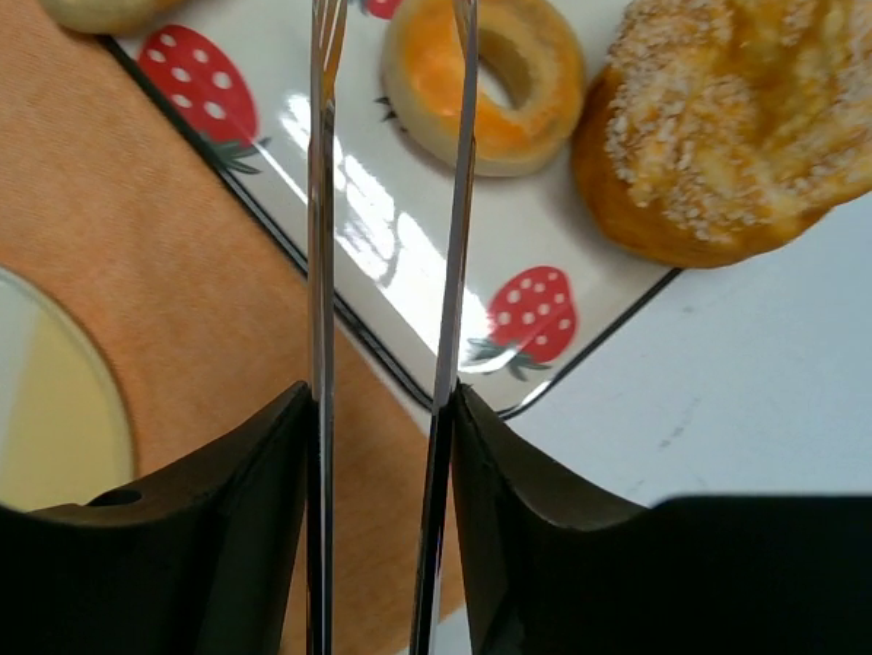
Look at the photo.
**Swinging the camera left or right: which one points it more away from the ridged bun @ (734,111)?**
left

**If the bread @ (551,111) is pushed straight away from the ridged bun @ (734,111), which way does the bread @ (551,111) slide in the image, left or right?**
left

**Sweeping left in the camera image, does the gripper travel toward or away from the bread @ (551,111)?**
away from

